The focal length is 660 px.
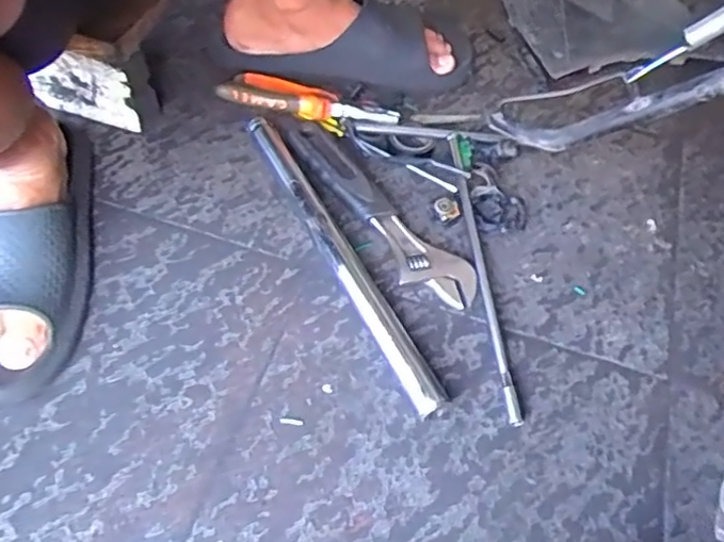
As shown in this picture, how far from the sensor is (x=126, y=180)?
0.600 metres

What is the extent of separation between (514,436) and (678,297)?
20.7cm

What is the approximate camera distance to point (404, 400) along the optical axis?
49.6cm

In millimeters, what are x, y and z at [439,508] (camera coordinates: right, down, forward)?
(53, 163, 451)

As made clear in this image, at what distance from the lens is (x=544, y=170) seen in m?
0.649

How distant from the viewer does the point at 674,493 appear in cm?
47.0

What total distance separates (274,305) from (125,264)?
13.1 cm

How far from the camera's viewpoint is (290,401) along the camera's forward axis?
1.597 feet

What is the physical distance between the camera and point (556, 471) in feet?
1.552

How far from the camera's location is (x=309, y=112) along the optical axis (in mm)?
631

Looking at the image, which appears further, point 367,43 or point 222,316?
point 367,43

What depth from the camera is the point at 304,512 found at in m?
0.441

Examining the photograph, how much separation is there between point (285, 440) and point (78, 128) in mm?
372

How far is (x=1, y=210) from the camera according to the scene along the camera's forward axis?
0.481m

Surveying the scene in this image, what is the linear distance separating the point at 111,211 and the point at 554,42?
51.6 cm

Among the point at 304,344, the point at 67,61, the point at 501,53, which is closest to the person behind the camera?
the point at 304,344

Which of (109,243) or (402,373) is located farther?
(109,243)

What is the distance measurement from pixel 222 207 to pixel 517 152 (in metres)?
0.289

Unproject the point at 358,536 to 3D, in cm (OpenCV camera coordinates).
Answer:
(-0.2, 17.6, 43.6)

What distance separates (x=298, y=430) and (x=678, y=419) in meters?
0.288

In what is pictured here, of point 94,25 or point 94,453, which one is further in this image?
point 94,25

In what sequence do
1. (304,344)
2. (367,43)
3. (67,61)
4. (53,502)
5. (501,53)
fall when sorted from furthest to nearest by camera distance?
(501,53)
(367,43)
(67,61)
(304,344)
(53,502)

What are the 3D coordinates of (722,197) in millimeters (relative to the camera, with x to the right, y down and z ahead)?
(349, -71, 646)
